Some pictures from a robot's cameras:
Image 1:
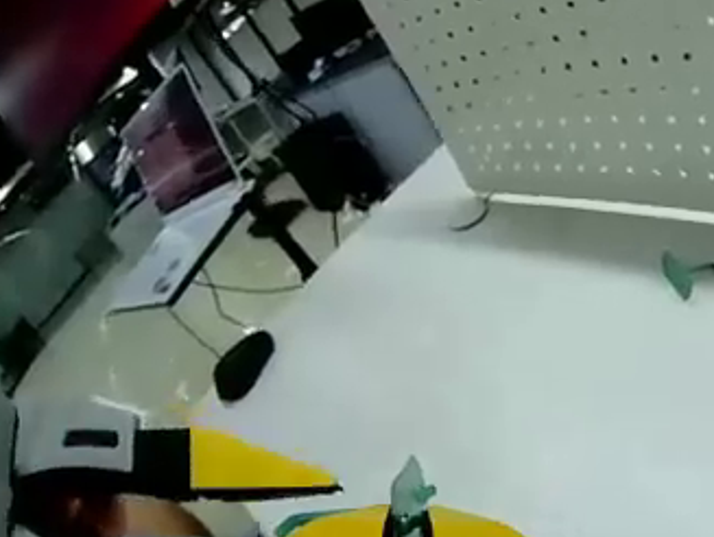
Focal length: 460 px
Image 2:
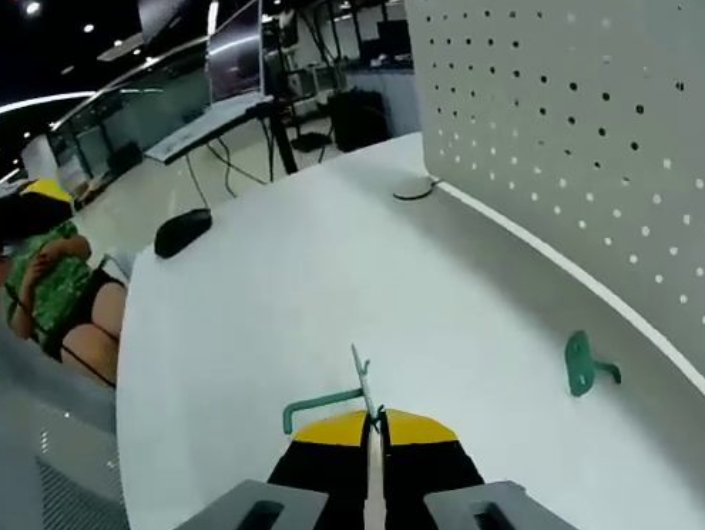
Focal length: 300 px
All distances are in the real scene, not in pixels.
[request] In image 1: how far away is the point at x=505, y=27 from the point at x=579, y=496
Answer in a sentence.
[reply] It comes to 36 cm.
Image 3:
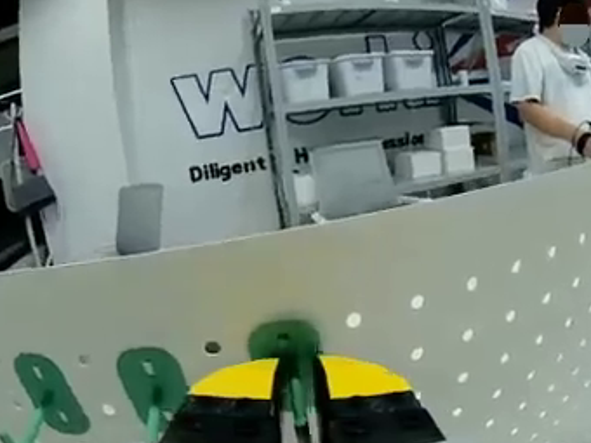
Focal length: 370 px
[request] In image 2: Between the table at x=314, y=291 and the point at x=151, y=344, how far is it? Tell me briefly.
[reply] approx 18 cm
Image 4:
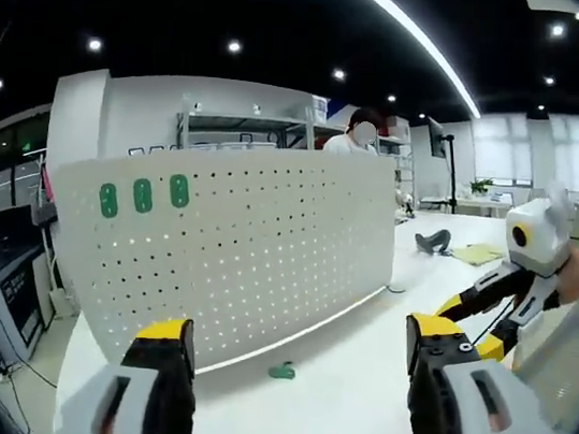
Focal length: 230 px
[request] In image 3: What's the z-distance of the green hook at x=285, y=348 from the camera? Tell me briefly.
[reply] 13 cm.
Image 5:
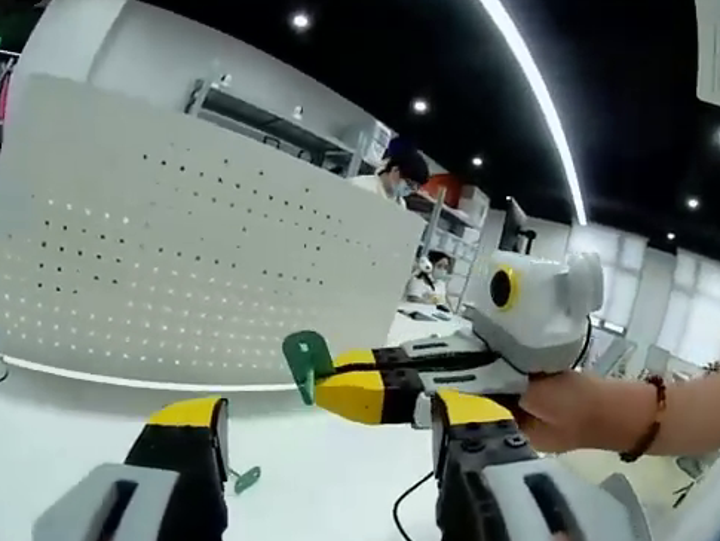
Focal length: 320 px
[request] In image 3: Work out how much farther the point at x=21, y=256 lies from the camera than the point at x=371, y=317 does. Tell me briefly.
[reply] Around 172 cm deeper.
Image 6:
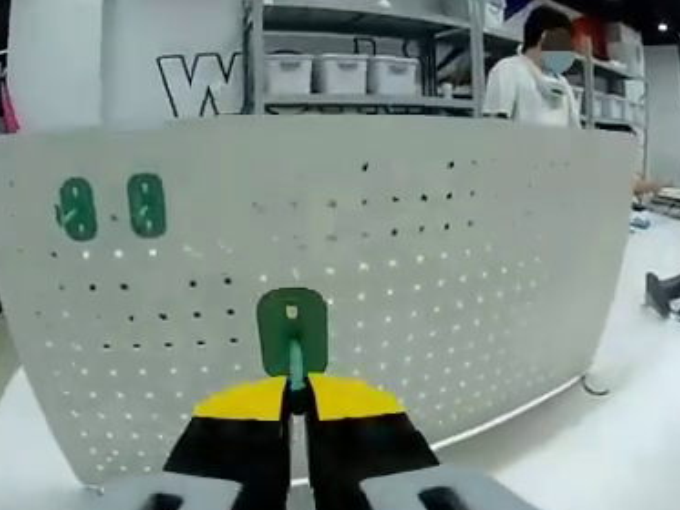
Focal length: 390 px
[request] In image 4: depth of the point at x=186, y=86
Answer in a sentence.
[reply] The depth is 231 cm.
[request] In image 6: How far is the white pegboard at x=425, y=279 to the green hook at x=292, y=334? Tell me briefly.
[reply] Best guess: 21 cm.
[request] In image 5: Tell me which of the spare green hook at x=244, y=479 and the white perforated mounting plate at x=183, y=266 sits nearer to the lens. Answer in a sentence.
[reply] That would be the spare green hook.
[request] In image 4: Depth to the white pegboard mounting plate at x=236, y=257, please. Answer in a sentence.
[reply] Its depth is about 34 cm.
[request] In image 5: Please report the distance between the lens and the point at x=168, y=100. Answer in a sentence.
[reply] The camera is 201 cm from the point at x=168, y=100.
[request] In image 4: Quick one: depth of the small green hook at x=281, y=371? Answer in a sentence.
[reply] That's 31 cm.
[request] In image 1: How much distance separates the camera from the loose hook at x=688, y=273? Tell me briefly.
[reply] Estimated at 27 cm.
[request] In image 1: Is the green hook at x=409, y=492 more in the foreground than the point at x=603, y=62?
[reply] Yep.
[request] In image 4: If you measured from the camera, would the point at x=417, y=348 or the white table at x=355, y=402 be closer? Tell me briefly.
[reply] Closer: the point at x=417, y=348
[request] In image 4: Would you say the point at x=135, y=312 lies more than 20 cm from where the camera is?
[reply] Yep.
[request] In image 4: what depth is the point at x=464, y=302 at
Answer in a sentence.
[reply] The camera is 18 cm from the point at x=464, y=302.
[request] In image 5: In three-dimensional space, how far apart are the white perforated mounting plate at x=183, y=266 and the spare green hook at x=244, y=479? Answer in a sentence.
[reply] I get 27 cm.
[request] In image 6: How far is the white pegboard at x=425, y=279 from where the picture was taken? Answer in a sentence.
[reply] It's 33 cm away.
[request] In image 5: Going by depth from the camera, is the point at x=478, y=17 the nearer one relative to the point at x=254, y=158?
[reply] Nope.
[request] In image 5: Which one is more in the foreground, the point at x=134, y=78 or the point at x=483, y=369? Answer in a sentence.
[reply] That would be the point at x=483, y=369.
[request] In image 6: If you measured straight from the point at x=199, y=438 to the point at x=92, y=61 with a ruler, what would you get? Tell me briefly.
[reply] Best guess: 254 cm.
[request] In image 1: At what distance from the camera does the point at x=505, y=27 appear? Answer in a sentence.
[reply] It's about 33 cm away.
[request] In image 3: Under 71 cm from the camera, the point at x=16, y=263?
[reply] Nope.
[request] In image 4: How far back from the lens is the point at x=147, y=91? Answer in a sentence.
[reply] I'd estimate 204 cm.
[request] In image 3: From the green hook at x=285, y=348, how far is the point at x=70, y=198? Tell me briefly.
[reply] Estimated: 245 cm.
